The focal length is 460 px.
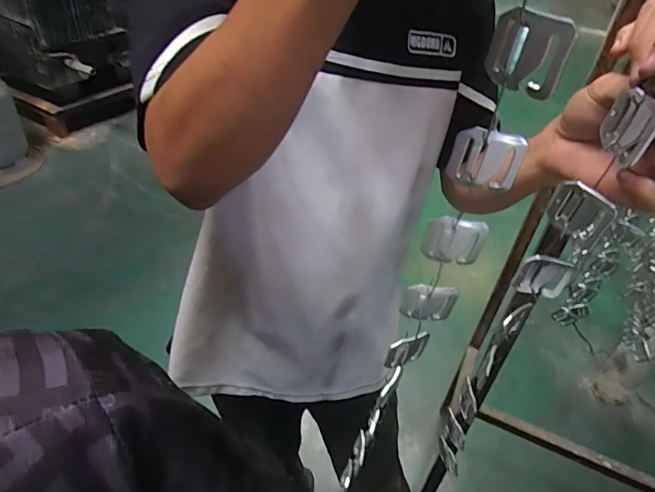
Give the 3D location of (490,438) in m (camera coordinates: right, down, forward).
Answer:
(0.544, 0.637, 1.515)

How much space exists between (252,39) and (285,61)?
21 millimetres

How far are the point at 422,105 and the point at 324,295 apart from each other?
24.8cm

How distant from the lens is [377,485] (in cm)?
83.8

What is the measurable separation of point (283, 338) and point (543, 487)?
1318mm

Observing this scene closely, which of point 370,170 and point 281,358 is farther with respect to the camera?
point 281,358

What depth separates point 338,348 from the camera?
63.7 cm

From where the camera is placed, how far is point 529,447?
4.829 feet

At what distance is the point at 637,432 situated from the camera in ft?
5.186

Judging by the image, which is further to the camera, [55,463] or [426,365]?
[426,365]

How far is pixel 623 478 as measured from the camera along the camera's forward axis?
3.510ft

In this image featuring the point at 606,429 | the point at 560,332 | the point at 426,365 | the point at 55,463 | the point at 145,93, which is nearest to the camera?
the point at 55,463

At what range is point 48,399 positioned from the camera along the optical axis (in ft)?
0.499

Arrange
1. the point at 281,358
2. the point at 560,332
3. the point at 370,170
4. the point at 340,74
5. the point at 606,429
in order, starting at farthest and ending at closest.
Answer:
the point at 560,332 → the point at 606,429 → the point at 281,358 → the point at 370,170 → the point at 340,74

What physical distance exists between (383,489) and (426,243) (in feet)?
2.251

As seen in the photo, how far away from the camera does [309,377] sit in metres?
0.653

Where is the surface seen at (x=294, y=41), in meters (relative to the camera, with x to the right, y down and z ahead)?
(-0.017, -0.107, 0.244)

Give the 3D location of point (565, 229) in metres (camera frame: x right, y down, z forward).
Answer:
(0.172, -0.012, 0.326)

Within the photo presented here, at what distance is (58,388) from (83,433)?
17 millimetres

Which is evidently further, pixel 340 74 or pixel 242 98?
pixel 340 74

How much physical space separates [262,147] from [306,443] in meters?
1.289

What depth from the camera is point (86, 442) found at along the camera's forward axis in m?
0.152

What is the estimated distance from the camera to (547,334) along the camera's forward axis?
6.020ft
